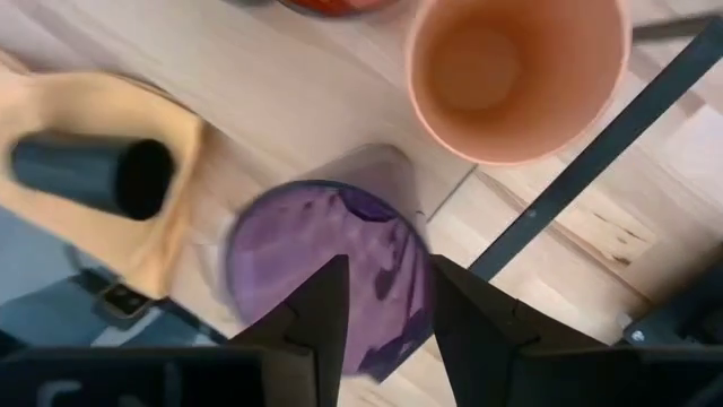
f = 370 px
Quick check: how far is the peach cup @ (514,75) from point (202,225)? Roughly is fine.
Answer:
The 3D distance between the peach cup @ (514,75) and point (202,225) comes to 33 centimeters.
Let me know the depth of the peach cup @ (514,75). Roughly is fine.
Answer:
The depth of the peach cup @ (514,75) is 25 centimeters.
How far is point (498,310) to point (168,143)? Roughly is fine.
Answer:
From point (498,310) to point (168,143) it is 36 centimeters.
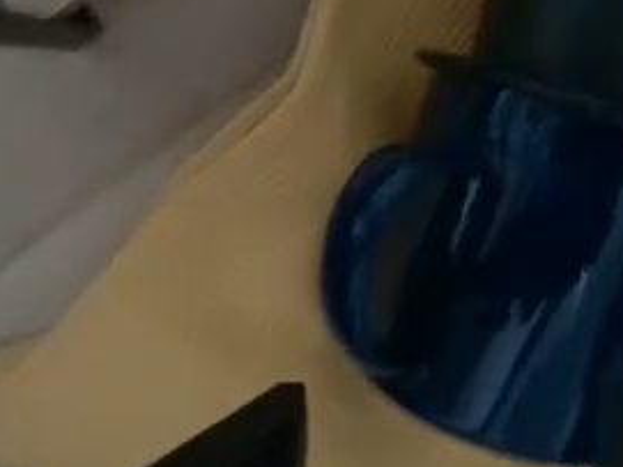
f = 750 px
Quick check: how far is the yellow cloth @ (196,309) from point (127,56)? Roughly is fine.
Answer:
The 3D distance between the yellow cloth @ (196,309) and point (127,56) comes to 9 centimeters.
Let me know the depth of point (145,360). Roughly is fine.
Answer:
The depth of point (145,360) is 26 centimeters.
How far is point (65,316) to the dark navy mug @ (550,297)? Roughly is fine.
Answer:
From point (65,316) to the dark navy mug @ (550,297) it is 16 centimeters.
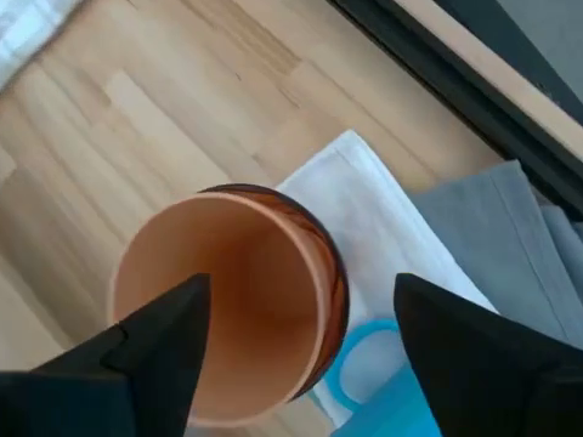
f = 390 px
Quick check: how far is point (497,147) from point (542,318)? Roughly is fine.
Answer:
The 3D distance between point (497,147) and point (542,318) comes to 10 centimeters.
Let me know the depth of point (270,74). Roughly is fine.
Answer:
The depth of point (270,74) is 27 centimeters.
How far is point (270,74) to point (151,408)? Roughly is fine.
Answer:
From point (270,74) to point (151,408) it is 24 centimeters.
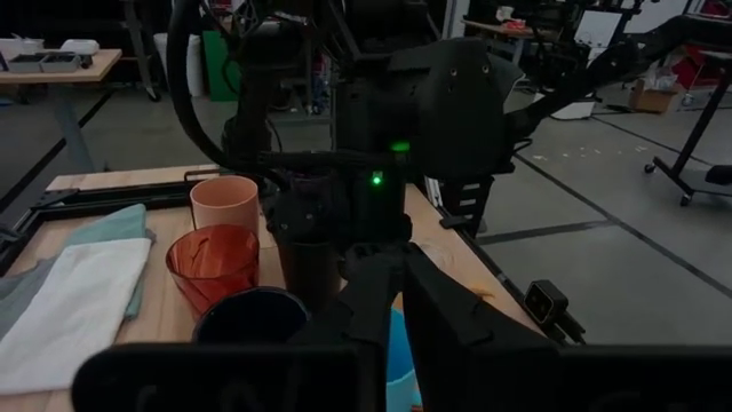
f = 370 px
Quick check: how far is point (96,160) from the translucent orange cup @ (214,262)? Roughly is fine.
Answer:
The 3D distance between point (96,160) and the translucent orange cup @ (214,262) comes to 289 centimeters.
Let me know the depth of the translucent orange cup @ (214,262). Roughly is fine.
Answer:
The depth of the translucent orange cup @ (214,262) is 42 centimeters.
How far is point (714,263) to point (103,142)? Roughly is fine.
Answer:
From point (714,263) to point (103,142) it is 425 centimeters.
